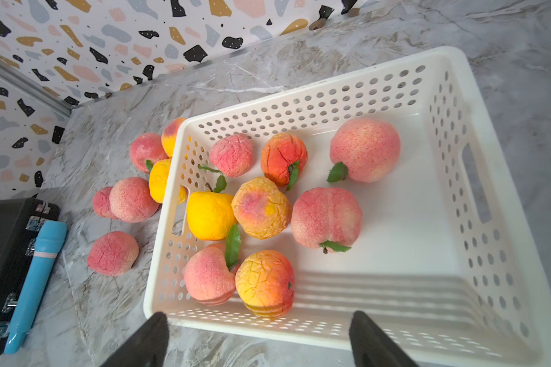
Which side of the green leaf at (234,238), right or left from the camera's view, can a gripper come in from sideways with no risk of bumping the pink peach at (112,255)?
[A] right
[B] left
[A]
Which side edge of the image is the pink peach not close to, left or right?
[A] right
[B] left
[A]
